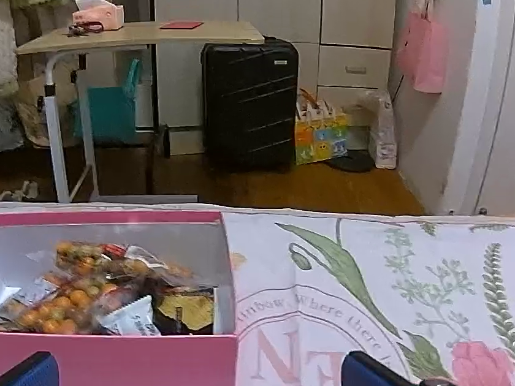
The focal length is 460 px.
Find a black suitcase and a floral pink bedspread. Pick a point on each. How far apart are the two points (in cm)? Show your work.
Black suitcase: pixel (249, 83), depth ≈ 160.3 cm
Floral pink bedspread: pixel (494, 306), depth ≈ 49.4 cm
Gap across the image ≈ 71.1 cm
Depth gap = 160.3 - 49.4 = 110.9 cm
Total distance = sqrt(gap across the image^2 + depth gap^2) = sqrt(71.1^2 + 110.9^2) = 131.7 cm
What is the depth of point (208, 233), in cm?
51.0
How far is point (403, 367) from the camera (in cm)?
43.4
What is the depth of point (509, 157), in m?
1.30
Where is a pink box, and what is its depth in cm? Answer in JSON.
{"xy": [113, 378], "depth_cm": 35.8}
